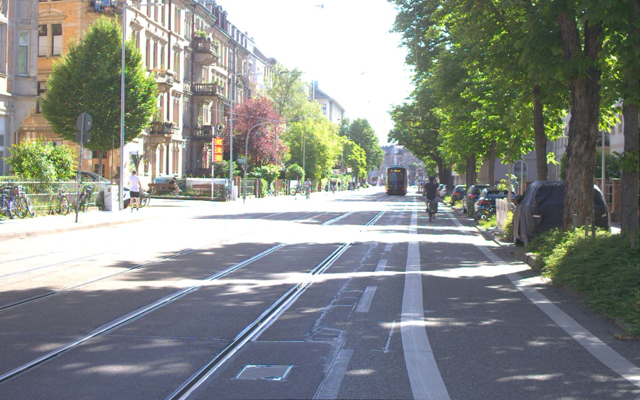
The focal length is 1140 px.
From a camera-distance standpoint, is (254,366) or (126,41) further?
(126,41)

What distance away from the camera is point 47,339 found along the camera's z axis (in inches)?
405

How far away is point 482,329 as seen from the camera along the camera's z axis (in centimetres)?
1140

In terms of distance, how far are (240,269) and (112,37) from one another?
42.3 metres

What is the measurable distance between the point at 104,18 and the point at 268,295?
46797 millimetres

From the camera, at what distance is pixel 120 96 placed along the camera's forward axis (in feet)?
186

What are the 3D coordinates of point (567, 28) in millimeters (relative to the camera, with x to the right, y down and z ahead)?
(4829, -3216, 22079)

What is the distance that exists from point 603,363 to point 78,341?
14.9 feet

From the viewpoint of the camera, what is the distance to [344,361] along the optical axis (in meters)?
9.30

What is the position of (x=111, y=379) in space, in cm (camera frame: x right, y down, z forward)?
(-151, 134, 835)

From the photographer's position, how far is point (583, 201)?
22539mm

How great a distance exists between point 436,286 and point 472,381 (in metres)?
7.40

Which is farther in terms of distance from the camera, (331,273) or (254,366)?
(331,273)

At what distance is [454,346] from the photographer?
10.3 metres

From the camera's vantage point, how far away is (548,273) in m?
19.0

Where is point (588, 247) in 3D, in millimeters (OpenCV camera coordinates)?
(4253, 798, 17934)

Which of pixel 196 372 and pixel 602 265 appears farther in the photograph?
pixel 602 265

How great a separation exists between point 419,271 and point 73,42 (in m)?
57.9

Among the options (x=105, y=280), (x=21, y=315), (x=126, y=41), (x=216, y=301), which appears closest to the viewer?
(x=21, y=315)

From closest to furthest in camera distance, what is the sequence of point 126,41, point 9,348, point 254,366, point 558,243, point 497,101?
1. point 254,366
2. point 9,348
3. point 558,243
4. point 497,101
5. point 126,41

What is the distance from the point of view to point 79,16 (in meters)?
71.9

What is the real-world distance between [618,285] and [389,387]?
662 cm

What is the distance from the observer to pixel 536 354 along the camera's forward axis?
32.8 feet
